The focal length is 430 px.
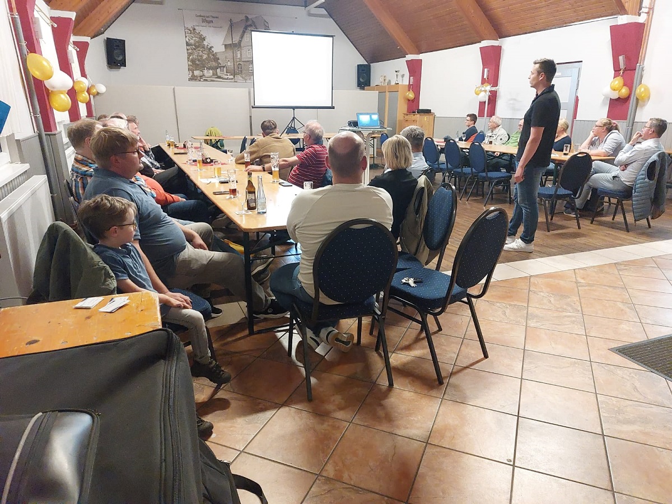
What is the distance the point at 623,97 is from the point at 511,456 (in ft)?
22.6

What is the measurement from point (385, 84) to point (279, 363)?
35.8 ft

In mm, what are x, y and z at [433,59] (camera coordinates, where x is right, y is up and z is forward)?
(2347, 4647, 10336)

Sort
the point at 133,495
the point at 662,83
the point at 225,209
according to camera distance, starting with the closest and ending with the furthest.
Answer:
the point at 133,495 < the point at 225,209 < the point at 662,83

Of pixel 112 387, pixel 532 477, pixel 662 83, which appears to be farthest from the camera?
pixel 662 83

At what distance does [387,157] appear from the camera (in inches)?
103

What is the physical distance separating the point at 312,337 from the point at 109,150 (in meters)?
1.37

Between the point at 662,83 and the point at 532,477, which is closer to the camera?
the point at 532,477

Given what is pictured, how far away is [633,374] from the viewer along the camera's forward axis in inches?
84.9

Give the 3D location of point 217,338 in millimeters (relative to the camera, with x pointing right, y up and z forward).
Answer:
(-689, -501, 2477)

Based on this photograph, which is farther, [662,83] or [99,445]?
[662,83]

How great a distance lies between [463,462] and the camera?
1.61 metres

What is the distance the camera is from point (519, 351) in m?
2.36

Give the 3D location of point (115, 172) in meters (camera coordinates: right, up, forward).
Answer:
(-1.11, 0.40, 2.15)

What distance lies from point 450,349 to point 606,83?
657 cm

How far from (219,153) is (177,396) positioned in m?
5.18

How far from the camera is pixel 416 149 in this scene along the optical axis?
3785 millimetres

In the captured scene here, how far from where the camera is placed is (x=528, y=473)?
1561mm

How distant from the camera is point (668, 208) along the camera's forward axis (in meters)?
5.81

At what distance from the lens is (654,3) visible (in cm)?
609

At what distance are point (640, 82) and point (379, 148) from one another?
596 centimetres

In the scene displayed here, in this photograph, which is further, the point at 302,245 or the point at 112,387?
the point at 302,245

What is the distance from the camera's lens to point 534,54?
25.8 feet
